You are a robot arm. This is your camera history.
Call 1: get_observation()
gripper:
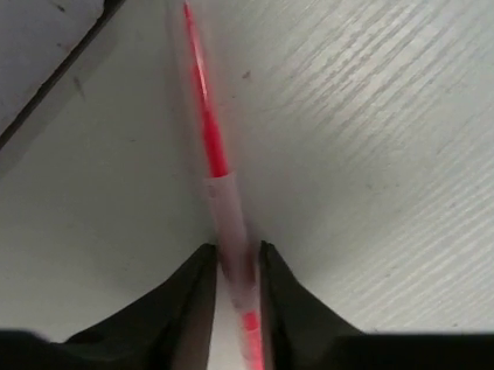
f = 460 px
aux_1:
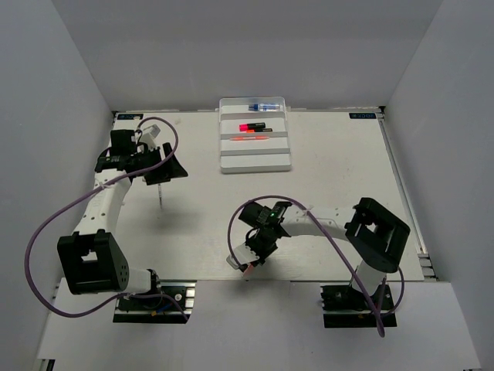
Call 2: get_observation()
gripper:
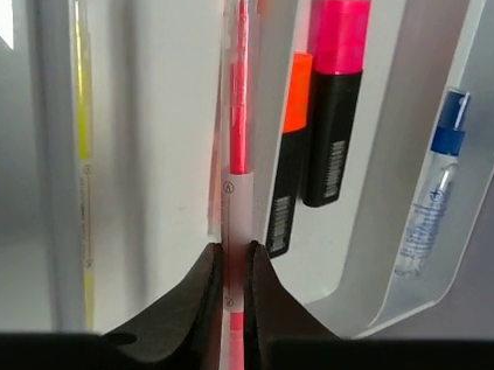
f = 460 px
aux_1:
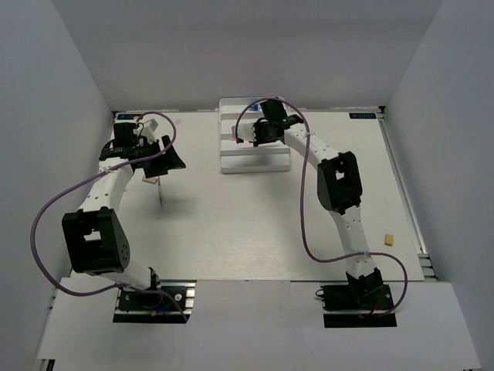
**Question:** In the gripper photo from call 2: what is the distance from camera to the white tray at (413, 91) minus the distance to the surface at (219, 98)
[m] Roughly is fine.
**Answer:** 0.05

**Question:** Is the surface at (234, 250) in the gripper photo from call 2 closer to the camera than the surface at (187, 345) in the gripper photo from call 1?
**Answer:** no

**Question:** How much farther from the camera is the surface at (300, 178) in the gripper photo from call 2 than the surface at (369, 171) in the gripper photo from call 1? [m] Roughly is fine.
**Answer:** 0.11

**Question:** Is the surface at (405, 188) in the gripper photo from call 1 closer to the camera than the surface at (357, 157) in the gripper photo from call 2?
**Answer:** yes

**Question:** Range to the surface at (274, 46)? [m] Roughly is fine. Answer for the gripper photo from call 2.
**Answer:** 0.18

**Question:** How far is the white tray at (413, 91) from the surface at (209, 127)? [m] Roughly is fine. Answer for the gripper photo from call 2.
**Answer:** 0.12

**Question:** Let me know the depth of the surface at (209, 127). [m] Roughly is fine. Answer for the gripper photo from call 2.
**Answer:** 0.20

